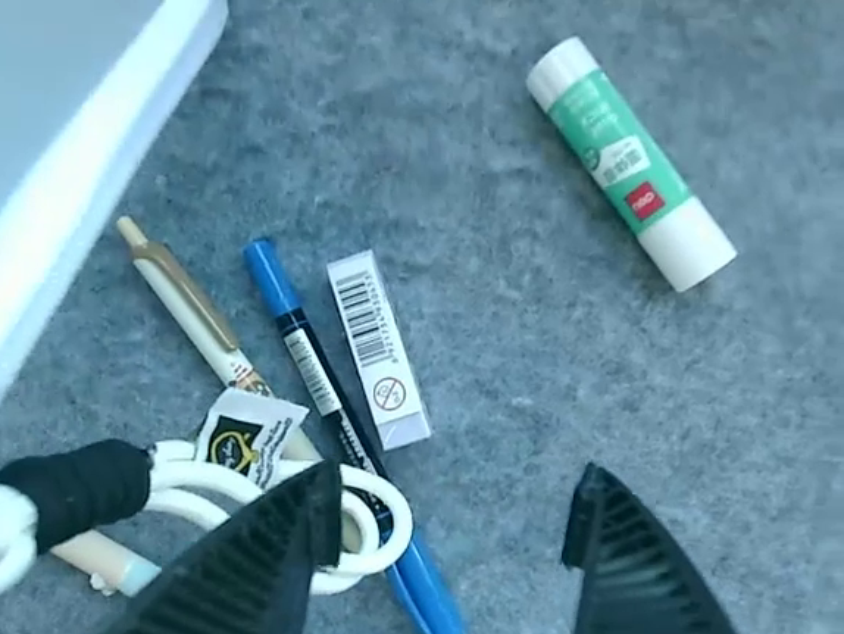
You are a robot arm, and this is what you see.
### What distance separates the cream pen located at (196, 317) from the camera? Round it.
The depth of the cream pen located at (196, 317) is 22 cm.

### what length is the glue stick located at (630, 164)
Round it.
Measured along its longest side, the glue stick located at (630, 164) is about 8 cm.

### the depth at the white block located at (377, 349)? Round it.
Measured from the camera, the white block located at (377, 349) is 20 cm away.

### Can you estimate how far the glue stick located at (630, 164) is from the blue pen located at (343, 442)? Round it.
Measured point to point, the blue pen located at (343, 442) and the glue stick located at (630, 164) are 12 cm apart.

